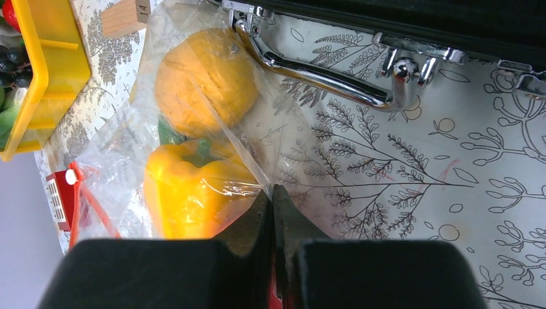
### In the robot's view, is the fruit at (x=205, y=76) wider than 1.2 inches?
Yep.

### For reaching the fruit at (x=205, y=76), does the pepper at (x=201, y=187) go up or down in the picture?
up

